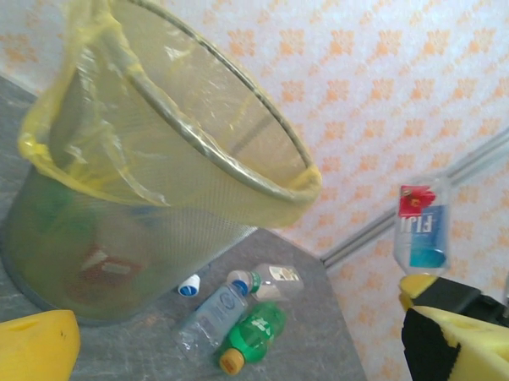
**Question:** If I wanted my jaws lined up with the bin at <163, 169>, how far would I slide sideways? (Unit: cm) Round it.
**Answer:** left 5

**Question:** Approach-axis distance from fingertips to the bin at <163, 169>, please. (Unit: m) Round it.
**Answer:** 0.15

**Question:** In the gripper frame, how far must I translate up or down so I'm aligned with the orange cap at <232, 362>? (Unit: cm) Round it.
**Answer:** down 31

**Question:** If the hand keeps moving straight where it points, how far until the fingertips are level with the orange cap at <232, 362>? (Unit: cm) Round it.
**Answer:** 24

